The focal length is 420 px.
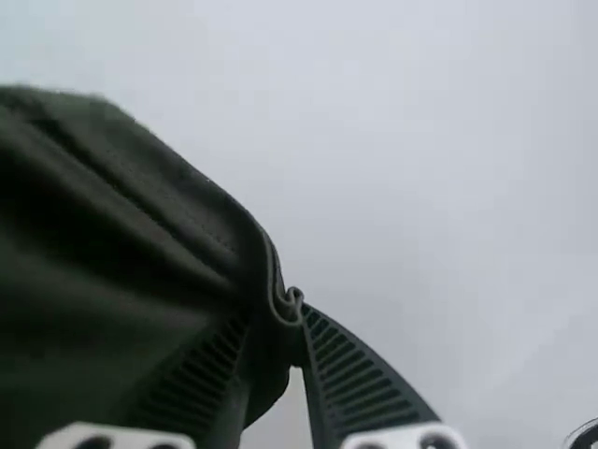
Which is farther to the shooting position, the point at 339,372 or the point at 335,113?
the point at 335,113

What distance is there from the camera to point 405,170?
36.9 centimetres

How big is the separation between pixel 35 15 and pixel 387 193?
33.7 cm

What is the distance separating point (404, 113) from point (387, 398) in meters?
0.314

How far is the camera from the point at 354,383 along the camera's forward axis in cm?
9.2

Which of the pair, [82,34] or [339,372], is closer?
[339,372]

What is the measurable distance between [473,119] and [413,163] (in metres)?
0.063

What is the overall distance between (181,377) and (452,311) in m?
0.337

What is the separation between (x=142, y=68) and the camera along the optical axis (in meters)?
0.362

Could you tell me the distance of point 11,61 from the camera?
1.182ft

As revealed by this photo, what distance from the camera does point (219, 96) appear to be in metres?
0.366

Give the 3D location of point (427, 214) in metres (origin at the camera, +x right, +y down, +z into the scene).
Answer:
(0.106, -0.009, 0.373)

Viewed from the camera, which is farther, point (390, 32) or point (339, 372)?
point (390, 32)

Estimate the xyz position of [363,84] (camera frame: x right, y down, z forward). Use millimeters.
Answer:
(48, -120, 362)

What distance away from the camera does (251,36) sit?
1.181ft

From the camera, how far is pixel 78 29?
0.358 meters

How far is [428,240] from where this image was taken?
1.234ft

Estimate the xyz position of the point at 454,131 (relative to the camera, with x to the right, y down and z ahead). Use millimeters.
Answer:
(127, -81, 366)

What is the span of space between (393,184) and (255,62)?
0.160 metres

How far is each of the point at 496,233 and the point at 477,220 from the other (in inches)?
0.82

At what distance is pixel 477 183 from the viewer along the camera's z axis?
371 mm
